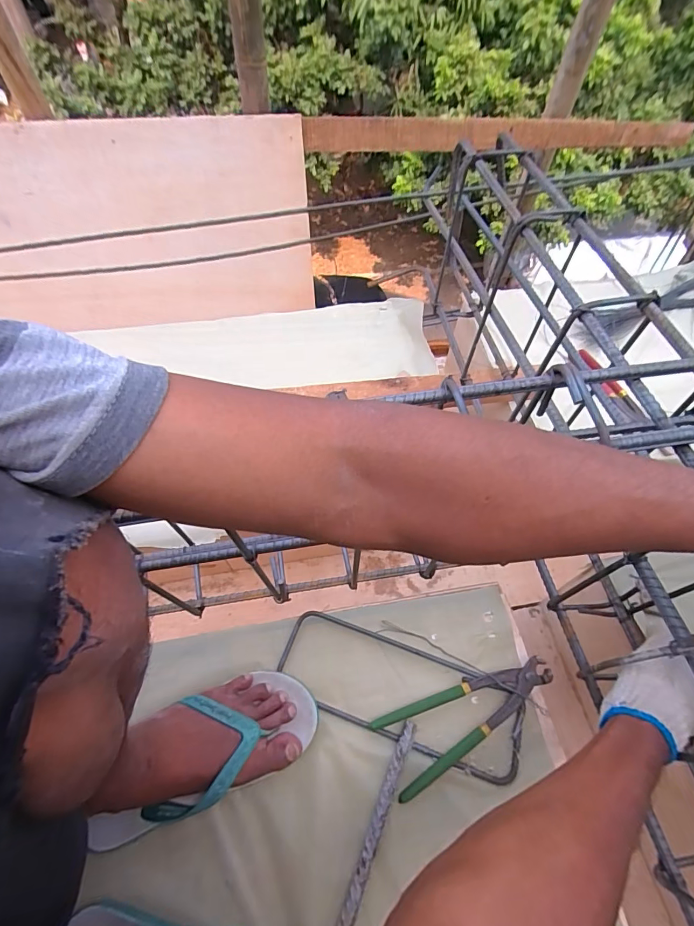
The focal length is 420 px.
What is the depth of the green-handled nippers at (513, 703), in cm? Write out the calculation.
Edges: (372, 730), (535, 656)
Real span: about 20.8 cm
Span in the image = sqrt((535 - 372)^2 + (730 - 656)^2) = 179 px
Distance from the camera = focal length * real span / span in the image = 420 * 20.8 / 179 = 48.8 cm
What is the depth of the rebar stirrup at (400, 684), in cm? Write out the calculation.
Edges: (277, 666), (547, 668)
Real span: about 33.1 cm
Span in the image = sqrt((547 - 277)^2 + (668 - 666)^2) = 270 px
Distance from the camera = focal length * real span / span in the image = 420 * 33.1 / 270 = 51.5 cm
